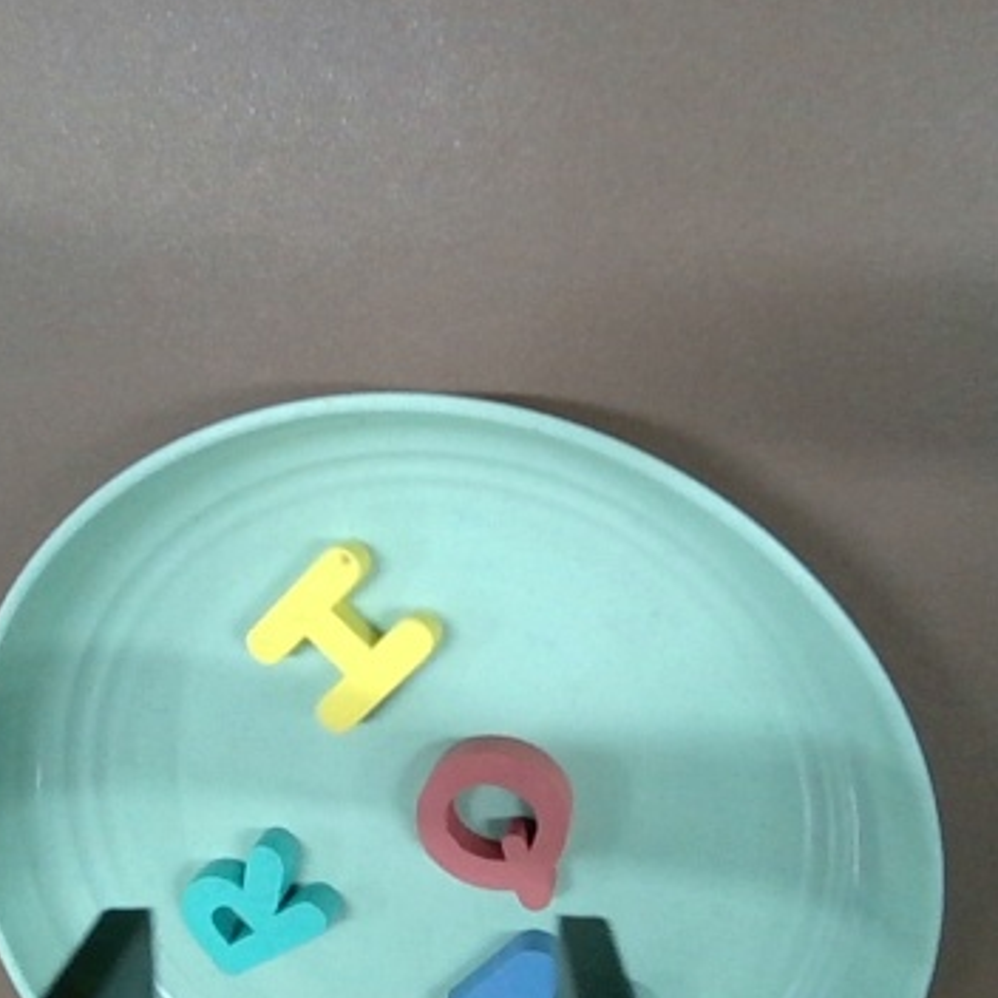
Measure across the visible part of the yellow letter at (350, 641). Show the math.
True size ≈ 3.0 cm
Endpoints: (294, 585), (396, 687)
Size in pixels = sqrt((396 - 294)^2 + (687 - 585)^2) = 144 px
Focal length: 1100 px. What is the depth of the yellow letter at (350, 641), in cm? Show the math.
Depth = focal length * true size / size in pixels = 1100 * 3.0 / 144 = 22.9 cm
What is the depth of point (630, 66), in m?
0.19
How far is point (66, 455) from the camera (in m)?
0.24
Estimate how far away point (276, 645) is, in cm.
22.9
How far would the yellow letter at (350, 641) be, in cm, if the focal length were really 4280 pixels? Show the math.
Depth = focal length * true size / size in pixels = 4280 * 3.0 / 144 = 89.2 cm
